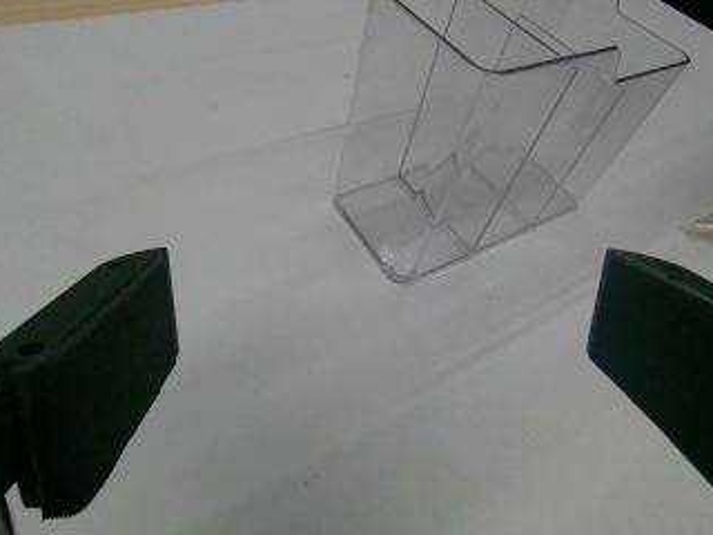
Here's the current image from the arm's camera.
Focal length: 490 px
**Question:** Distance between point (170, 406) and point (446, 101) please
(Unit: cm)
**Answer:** I get 13.4 cm.

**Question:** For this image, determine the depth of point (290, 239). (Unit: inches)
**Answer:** Somewhere near 8.6 in.

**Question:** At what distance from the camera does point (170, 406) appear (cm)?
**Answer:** About 16.4 cm.

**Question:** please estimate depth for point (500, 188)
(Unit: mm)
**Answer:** I'd estimate 189 mm.

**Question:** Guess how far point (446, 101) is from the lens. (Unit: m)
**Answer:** The camera is 0.146 m from point (446, 101).

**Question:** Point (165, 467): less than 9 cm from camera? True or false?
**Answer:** false

